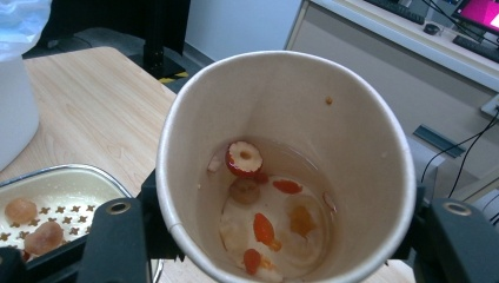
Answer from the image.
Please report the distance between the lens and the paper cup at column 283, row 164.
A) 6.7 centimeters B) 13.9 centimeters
B
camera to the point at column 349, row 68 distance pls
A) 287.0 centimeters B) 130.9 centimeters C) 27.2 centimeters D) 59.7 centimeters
B
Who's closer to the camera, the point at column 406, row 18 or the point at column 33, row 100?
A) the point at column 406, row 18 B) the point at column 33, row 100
B
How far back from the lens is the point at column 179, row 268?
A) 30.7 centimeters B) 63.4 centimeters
A
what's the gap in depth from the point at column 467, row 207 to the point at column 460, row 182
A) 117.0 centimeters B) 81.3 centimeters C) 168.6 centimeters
A
